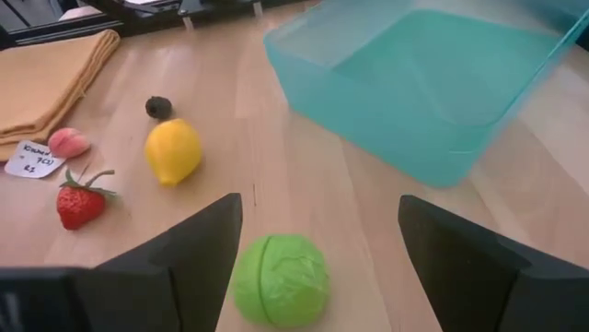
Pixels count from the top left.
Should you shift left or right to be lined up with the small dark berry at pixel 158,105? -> left
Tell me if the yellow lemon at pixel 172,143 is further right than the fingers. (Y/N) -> N
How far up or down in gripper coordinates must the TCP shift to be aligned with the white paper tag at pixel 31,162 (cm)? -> down 4.7cm
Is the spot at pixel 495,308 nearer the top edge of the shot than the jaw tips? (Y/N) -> N
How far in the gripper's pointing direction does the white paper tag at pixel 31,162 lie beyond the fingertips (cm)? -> approximately 17.7cm
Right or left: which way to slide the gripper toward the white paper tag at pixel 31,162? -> left
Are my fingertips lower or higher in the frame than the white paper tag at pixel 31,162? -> lower
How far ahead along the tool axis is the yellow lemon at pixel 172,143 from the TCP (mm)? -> approximately 127mm
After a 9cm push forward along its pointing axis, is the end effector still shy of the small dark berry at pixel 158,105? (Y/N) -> Y
